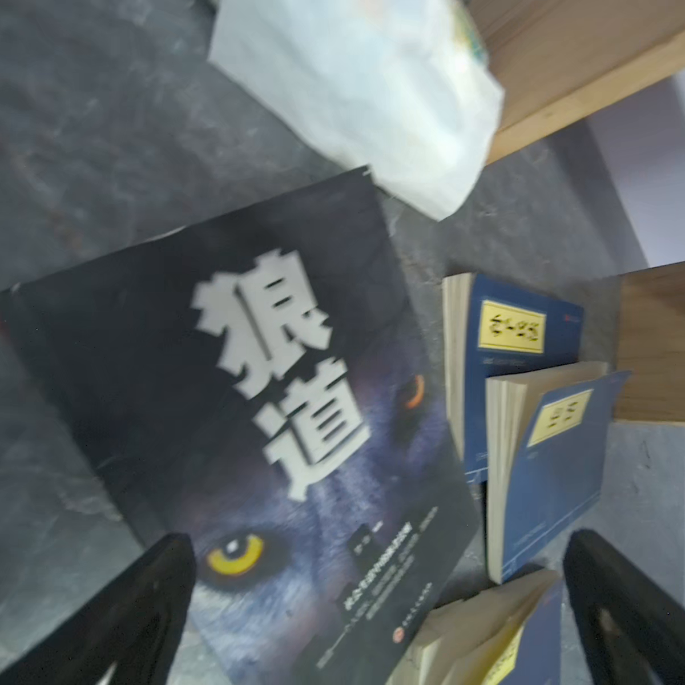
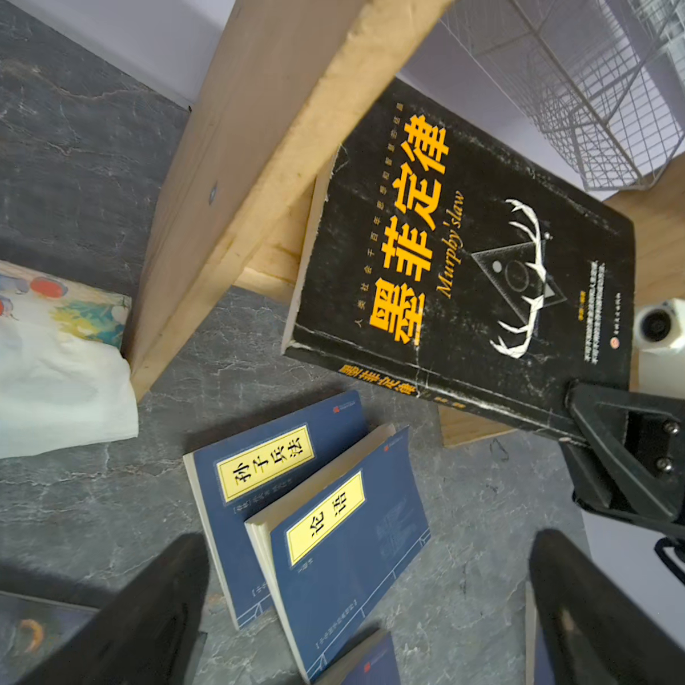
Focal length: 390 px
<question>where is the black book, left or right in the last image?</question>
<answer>right</answer>
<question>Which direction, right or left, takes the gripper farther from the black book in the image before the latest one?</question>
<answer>right</answer>
